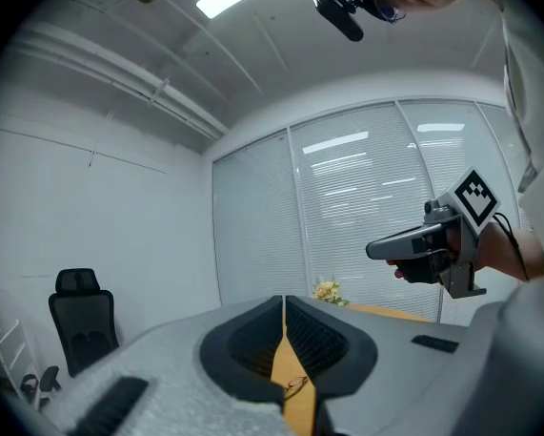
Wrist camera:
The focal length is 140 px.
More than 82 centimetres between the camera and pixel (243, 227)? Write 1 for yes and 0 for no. 1
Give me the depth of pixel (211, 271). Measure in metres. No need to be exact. 1.62 metres
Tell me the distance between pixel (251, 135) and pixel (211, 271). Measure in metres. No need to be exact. 1.70 metres
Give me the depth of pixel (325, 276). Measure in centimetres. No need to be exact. 107 centimetres
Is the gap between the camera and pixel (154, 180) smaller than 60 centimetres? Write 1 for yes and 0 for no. 0
